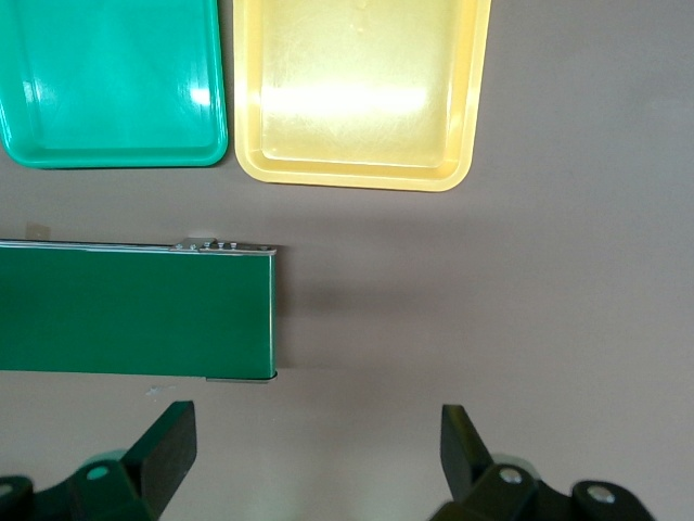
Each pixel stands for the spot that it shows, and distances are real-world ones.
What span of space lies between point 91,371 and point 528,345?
0.544 meters

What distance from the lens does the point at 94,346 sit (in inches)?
18.77

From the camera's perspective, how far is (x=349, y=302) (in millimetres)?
540

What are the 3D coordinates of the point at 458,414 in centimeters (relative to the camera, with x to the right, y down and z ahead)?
(3.5, 5.0, 13.7)

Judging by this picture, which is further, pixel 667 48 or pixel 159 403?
pixel 159 403

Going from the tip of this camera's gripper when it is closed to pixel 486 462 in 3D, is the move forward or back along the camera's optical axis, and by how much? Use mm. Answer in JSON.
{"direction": "back", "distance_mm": 50}

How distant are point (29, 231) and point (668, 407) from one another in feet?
2.884

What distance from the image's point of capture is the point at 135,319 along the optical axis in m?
0.469

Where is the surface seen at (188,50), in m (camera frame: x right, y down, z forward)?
(-0.180, -0.235, 0.462)

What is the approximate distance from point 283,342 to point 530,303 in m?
0.326

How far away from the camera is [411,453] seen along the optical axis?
600 millimetres

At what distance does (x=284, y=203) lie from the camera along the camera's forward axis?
1.665 feet

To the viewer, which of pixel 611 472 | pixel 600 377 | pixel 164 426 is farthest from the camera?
pixel 611 472

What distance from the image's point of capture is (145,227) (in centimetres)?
51.5

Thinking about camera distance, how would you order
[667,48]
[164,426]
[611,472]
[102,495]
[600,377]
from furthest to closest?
[611,472], [600,377], [667,48], [164,426], [102,495]

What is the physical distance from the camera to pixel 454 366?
0.564 metres

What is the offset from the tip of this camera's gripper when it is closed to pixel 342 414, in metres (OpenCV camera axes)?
(0.000, 0.151, 0.418)

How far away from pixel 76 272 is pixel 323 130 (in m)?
0.316

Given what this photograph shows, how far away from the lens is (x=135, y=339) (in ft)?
1.558

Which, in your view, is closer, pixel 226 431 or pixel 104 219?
pixel 104 219

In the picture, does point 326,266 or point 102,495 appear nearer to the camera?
point 102,495

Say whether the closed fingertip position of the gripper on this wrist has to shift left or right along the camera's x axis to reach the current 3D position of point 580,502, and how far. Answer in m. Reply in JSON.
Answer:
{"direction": "right", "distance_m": 0.063}

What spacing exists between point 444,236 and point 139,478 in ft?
1.477

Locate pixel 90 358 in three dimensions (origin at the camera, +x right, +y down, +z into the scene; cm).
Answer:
(-30.0, 11.1, 48.1)

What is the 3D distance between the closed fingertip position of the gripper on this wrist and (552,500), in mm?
87

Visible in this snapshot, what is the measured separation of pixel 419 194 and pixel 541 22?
22.8 cm

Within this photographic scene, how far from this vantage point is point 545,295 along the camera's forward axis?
0.538 meters
